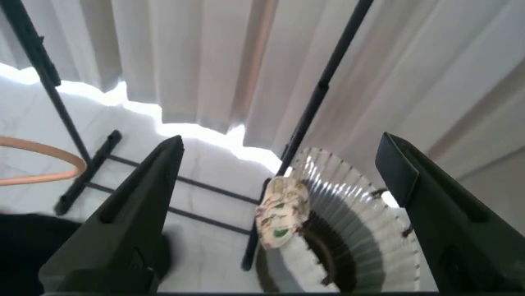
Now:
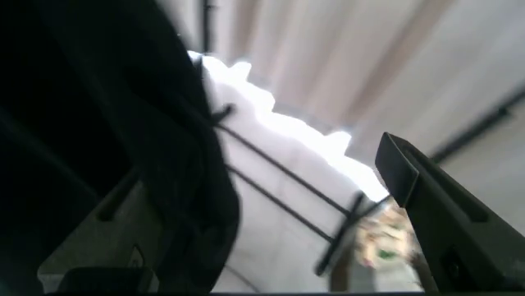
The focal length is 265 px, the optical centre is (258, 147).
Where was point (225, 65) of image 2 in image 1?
[101, 90]
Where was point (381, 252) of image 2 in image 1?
[275, 233]
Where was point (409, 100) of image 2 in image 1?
[279, 86]
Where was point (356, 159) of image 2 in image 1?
[257, 146]
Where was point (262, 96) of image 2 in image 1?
[150, 110]
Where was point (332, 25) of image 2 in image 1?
[191, 31]
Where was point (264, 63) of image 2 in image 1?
[140, 79]
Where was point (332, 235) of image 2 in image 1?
[249, 227]
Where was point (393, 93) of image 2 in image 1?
[264, 83]
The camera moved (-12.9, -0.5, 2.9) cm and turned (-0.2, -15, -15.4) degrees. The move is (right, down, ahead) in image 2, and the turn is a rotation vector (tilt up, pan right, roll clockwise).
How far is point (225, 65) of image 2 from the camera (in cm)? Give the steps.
In image 1: (101, 90)
Lens distortion: small
Corrected for the turn = (101, 90) rotated by (0.2, 15, 15.4) degrees = (201, 68)
Shift in x = 201 - 225 = -24 px
Pixels from centre = 201 - 258 = -57 px
Depth = (focal length * move right - pixels from centre * move ahead) / shift = (265 * (-12.9) - (-57) * 2.9) / (-24) = (-3418.5 - (-165.3)) / (-24) = -3253.2 / (-24) = 135.5 cm
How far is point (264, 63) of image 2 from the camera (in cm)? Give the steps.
In image 1: (140, 79)
Lens distortion: small
Corrected for the turn = (140, 79) rotated by (0.2, 15, 15.4) degrees = (235, 64)
Shift in x = 235 - 264 = -29 px
Pixels from centre = 235 - 258 = -23 px
Depth = (focal length * move right - pixels from centre * move ahead) / shift = (265 * (-12.9) - (-23) * 2.9) / (-29) = (-3418.5 - (-66.7)) / (-29) = -3351.8 / (-29) = 115.6 cm
